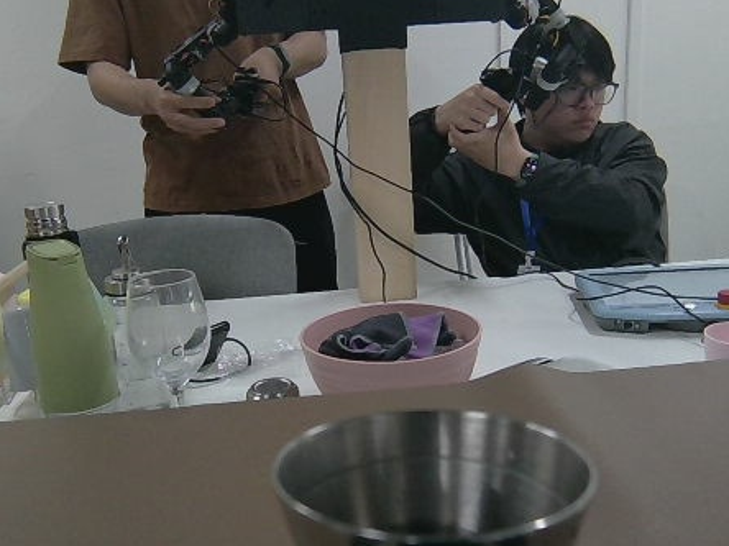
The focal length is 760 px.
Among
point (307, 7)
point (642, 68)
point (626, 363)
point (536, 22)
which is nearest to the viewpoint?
point (626, 363)

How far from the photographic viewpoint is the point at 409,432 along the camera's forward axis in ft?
0.67

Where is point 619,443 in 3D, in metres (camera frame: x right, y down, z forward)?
(0.182, 0.121, 0.537)

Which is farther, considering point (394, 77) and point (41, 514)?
point (394, 77)

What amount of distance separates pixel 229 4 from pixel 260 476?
85.4 centimetres

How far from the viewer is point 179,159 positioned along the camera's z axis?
1.57 m

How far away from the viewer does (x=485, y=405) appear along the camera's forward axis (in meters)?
0.61

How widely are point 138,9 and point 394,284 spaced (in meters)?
0.76

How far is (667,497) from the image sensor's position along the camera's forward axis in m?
0.47

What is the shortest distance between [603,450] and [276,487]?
39.8 centimetres

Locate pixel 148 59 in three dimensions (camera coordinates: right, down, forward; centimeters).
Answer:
(-42.5, -41.9, 153.2)

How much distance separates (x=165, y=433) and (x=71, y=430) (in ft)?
0.26

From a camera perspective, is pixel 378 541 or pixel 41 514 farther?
pixel 41 514

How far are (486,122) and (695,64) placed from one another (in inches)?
61.76

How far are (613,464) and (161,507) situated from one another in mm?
301

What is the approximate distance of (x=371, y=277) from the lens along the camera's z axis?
1247 millimetres

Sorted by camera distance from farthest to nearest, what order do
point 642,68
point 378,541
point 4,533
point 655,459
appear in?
1. point 642,68
2. point 655,459
3. point 4,533
4. point 378,541

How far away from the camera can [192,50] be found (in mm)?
1314

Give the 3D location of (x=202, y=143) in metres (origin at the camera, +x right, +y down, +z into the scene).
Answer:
(-0.325, -0.260, 1.557)

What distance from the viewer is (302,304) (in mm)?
1279

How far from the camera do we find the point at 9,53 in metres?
2.35

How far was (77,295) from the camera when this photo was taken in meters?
0.68

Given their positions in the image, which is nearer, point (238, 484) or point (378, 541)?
point (378, 541)
